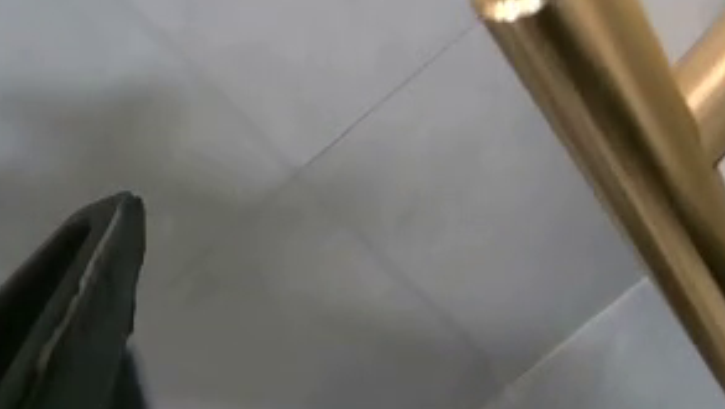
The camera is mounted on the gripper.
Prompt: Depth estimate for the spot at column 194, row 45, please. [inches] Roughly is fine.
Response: Approximately 22 in.

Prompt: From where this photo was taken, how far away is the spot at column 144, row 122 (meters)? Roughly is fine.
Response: Approximately 0.59 m.

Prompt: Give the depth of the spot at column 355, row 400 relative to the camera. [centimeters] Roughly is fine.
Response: Approximately 82 cm.

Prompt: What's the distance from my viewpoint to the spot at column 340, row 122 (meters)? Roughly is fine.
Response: Approximately 0.63 m.

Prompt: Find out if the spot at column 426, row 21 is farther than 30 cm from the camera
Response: Yes.

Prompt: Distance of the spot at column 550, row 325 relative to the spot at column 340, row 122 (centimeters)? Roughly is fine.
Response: Approximately 34 cm.

